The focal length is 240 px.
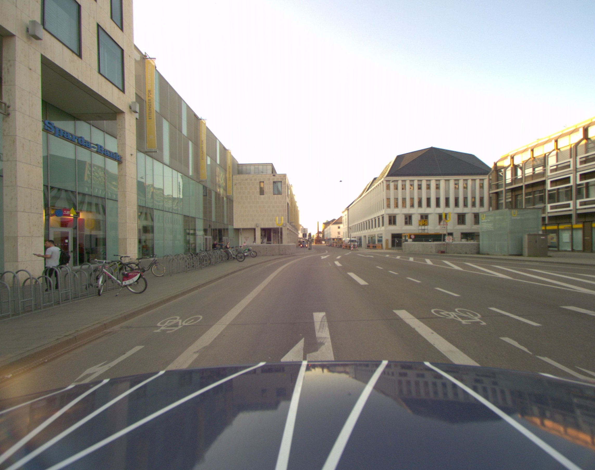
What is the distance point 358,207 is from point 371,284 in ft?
199

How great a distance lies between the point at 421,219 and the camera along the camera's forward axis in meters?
37.1

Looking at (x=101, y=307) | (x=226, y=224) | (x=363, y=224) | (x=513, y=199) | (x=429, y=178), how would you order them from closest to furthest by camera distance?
(x=101, y=307) → (x=513, y=199) → (x=226, y=224) → (x=429, y=178) → (x=363, y=224)

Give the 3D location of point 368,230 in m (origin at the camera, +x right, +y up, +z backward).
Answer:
(16.74, 1.11, -55.74)

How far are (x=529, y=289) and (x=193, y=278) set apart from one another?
1211cm

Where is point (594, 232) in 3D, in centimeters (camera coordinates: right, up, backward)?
(2867, 27, -2200)

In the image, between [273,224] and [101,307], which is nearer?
[101,307]

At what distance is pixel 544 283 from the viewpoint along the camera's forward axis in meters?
7.41

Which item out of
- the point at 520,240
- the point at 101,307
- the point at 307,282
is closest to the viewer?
the point at 101,307

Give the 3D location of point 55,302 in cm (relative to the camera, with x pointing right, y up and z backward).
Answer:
(-710, -199, -714)

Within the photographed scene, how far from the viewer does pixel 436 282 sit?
811cm

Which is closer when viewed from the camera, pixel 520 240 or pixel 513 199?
pixel 520 240

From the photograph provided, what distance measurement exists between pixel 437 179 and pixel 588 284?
41.1 metres

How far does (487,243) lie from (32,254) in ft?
102

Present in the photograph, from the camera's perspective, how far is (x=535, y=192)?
27.4m

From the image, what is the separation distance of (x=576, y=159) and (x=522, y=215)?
9899mm

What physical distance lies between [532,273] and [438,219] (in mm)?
36340

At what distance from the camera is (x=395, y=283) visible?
27.1 feet

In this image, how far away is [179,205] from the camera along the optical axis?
25810mm

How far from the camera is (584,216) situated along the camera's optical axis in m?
22.4

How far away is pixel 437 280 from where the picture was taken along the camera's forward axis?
335 inches

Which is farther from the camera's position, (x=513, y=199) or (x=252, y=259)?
(x=513, y=199)

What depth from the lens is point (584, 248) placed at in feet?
73.8
